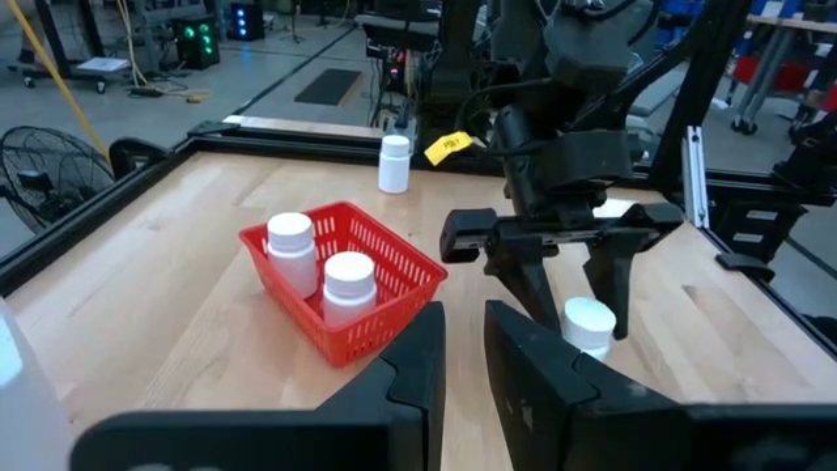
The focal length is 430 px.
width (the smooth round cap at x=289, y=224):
3.5 centimetres
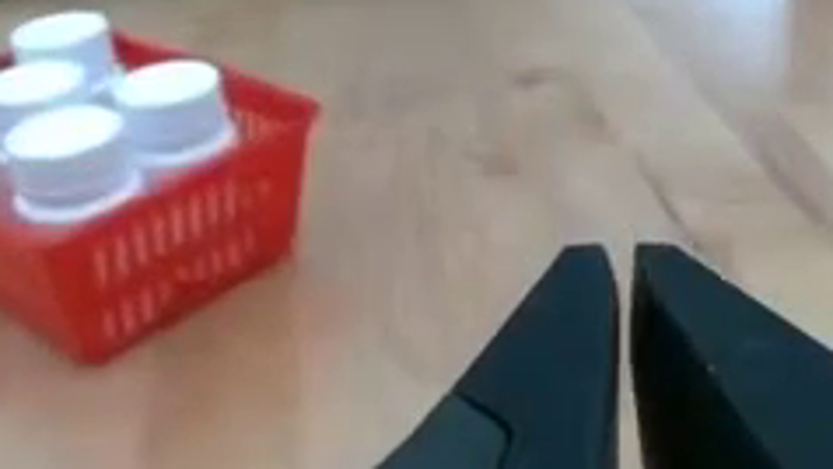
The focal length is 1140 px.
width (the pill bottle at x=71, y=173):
3.7 centimetres
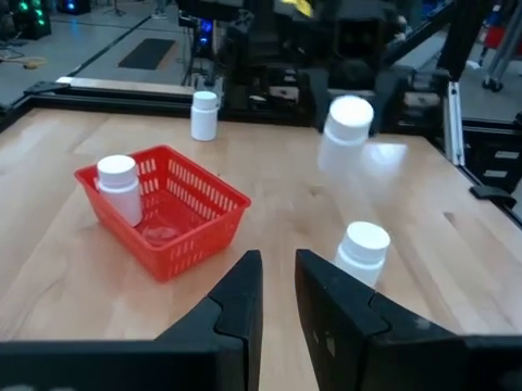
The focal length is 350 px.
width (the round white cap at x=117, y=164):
3.6 centimetres
